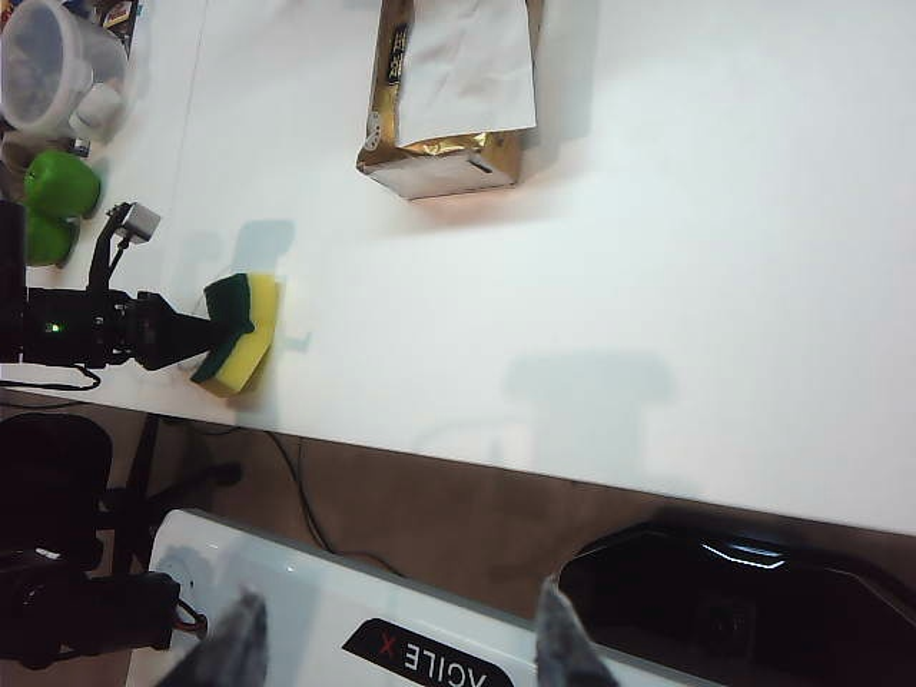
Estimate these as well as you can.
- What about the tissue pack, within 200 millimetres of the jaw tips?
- no
